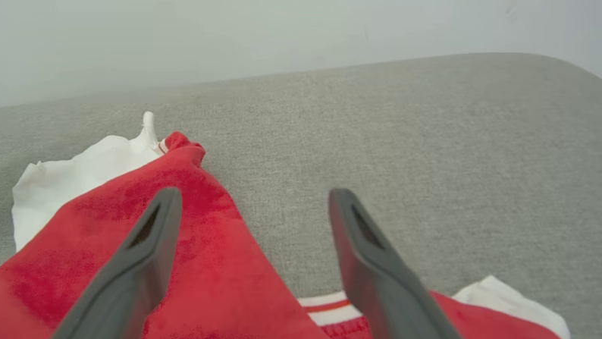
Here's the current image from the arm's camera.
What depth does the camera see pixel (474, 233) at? 22.5 centimetres.
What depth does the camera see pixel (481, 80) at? 37.8 centimetres.
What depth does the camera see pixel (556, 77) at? 38.3 centimetres.
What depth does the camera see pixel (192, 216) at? 20.2 centimetres.
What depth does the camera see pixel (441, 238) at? 22.2 centimetres.
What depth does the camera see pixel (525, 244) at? 21.9 centimetres.
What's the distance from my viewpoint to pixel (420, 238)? 22.2 centimetres.
